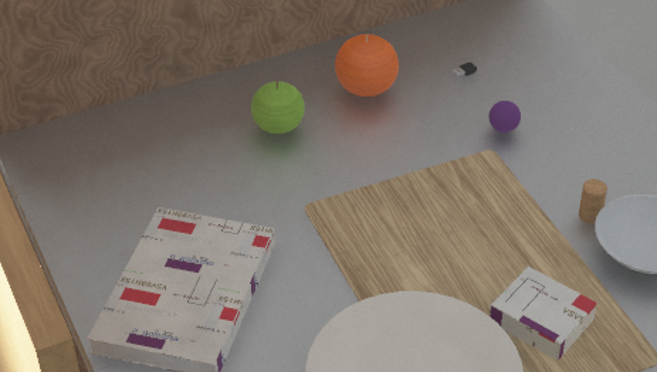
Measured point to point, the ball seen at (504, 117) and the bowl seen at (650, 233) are 0.23 metres apart.
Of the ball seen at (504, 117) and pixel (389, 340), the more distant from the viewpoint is the ball seen at (504, 117).
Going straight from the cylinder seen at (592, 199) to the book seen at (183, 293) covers 0.47 metres.
